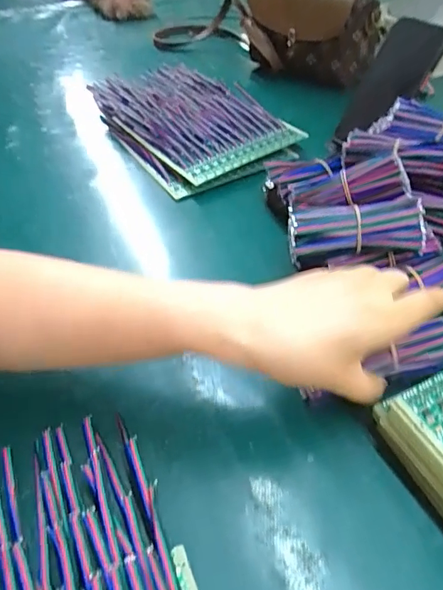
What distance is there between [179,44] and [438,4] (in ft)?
1.424

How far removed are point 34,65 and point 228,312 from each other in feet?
2.462

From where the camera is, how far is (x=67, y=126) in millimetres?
654

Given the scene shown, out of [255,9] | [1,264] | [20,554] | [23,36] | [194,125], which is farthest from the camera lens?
[23,36]

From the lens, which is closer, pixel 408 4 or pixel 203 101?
pixel 203 101

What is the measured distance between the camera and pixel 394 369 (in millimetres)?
316

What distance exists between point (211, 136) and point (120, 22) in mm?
594

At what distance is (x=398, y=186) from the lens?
0.398 metres

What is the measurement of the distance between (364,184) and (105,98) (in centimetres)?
40.6

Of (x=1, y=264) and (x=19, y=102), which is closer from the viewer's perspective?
(x=1, y=264)

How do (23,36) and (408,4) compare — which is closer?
(408,4)

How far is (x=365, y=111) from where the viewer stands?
0.567m

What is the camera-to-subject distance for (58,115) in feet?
2.185

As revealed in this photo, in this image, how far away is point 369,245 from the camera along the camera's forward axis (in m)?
0.366

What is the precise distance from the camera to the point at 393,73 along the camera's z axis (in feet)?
1.731

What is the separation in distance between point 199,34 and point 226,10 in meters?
0.073

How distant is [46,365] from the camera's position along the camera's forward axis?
0.303 m

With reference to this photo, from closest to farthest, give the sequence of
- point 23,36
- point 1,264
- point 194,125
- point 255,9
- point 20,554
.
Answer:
point 20,554, point 1,264, point 194,125, point 255,9, point 23,36

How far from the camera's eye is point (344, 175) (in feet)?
1.376

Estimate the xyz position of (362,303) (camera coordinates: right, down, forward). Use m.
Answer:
(0.083, 0.005, 0.276)

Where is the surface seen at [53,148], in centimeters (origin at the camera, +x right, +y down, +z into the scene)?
(-21.2, -18.4, 58.7)

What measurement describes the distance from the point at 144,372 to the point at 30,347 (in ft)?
0.289

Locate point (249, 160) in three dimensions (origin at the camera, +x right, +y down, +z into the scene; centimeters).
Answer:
(3.2, -15.6, 53.8)
